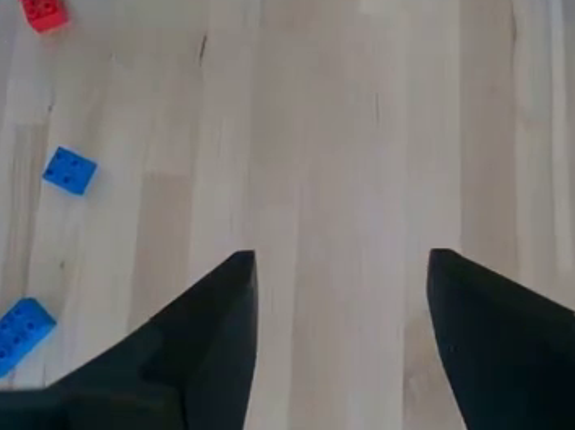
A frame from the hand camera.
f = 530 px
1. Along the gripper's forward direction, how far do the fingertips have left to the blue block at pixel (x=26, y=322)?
282 millimetres.
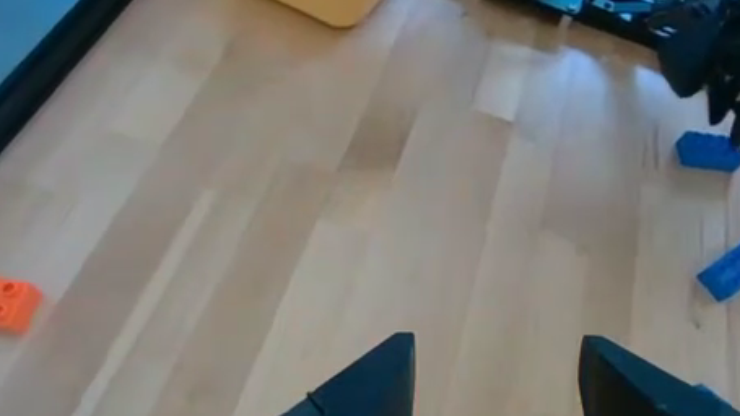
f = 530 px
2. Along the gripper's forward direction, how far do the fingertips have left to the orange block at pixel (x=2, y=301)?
217 millimetres.
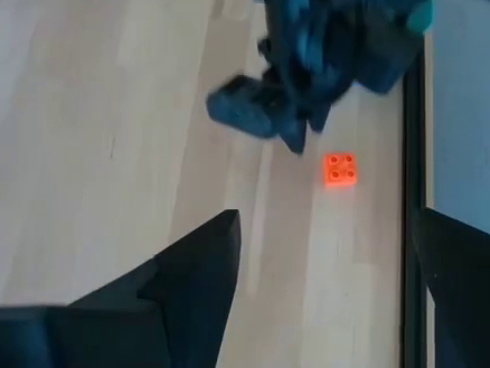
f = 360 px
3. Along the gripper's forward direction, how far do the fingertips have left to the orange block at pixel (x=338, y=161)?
272 millimetres.
